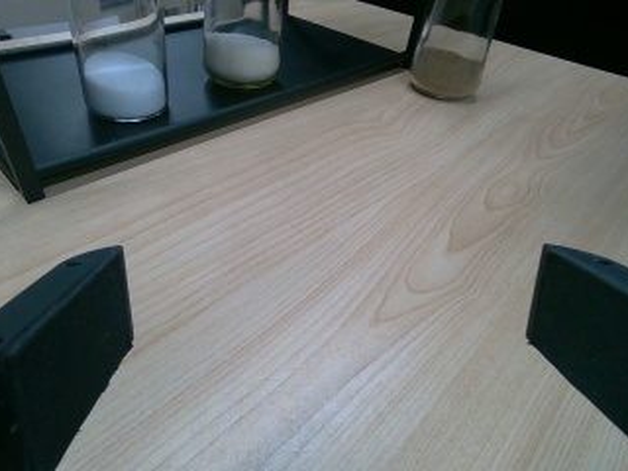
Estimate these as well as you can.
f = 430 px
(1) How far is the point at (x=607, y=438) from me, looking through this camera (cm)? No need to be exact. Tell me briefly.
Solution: Its depth is about 17 cm.
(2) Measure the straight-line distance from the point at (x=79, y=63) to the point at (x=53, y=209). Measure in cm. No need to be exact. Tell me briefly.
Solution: Around 12 cm, point to point.
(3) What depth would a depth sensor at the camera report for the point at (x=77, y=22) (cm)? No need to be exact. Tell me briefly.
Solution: Maybe 26 cm.
